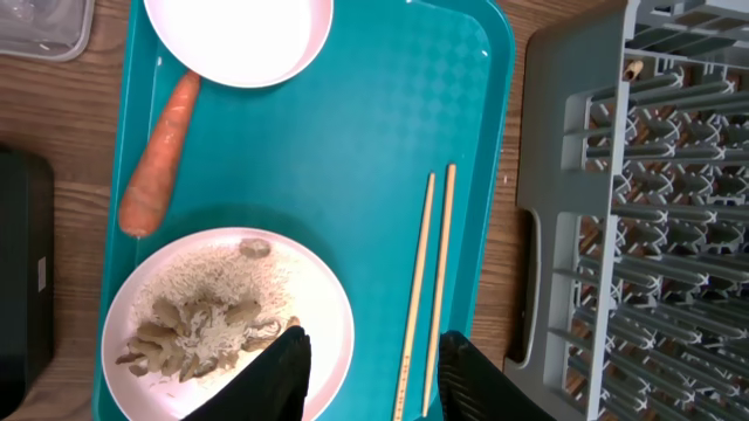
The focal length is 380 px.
The end effector reaches the white bowl near (246, 41) with its fingertips after moving 4 in to the left, 2 in up and 9 in forward.
The teal tray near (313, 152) lies to the gripper's left.
Straight-line range from the fingertips to the carrot: 9 in.
